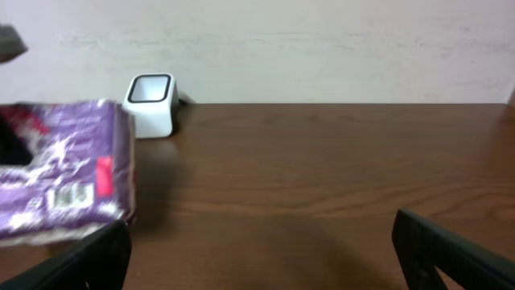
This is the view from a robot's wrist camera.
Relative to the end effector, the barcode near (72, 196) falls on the left.
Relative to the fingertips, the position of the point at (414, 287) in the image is lower.
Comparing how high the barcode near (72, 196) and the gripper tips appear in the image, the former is higher.
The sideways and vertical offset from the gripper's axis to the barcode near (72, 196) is 6.3 inches left and 2.6 inches down.
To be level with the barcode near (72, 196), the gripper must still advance 4.5 inches.
